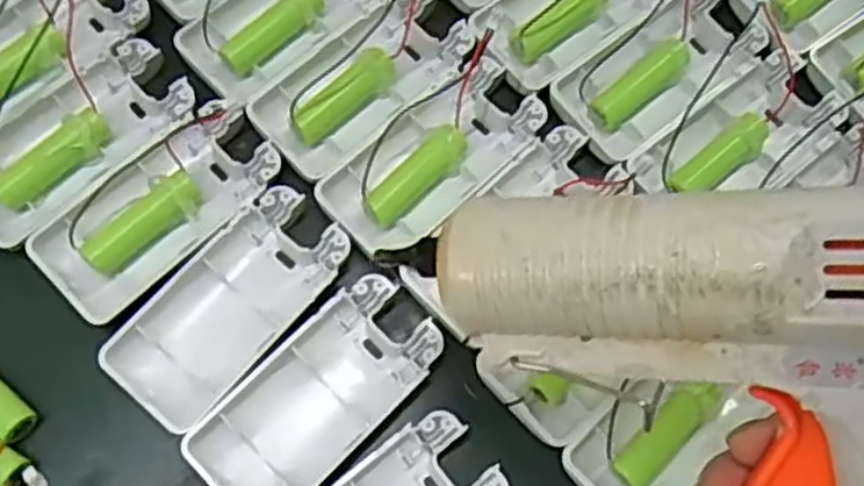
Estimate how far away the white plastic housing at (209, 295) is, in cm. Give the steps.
Opposite edges: (303, 197), (121, 387)
True size: about 9.9 cm
Size in pixels = sqrt((303 - 121)^2 + (387 - 197)^2) = 263 px
Focal length: about 860 px
Depth = focal length * true size / size in pixels = 860 * 9.9 / 263 = 32.4 cm
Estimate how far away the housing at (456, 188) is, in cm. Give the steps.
Opposite edges: (359, 245), (538, 106)
True size: about 9.1 cm
Size in pixels = sqrt((538 - 359)^2 + (245 - 106)^2) = 227 px
Depth = focal length * true size / size in pixels = 860 * 9.1 / 227 = 34.5 cm
